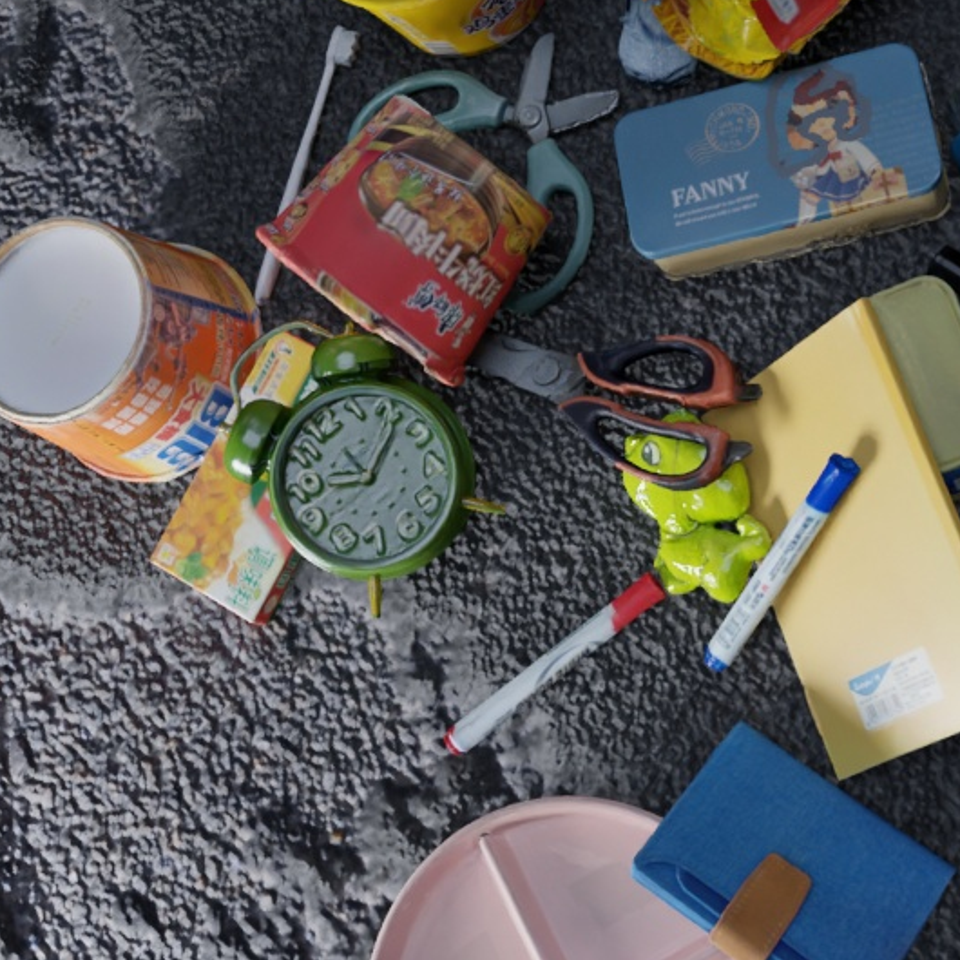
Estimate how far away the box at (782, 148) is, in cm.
90.1
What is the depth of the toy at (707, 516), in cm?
88.5
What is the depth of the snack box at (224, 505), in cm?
96.4
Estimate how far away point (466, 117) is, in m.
0.964
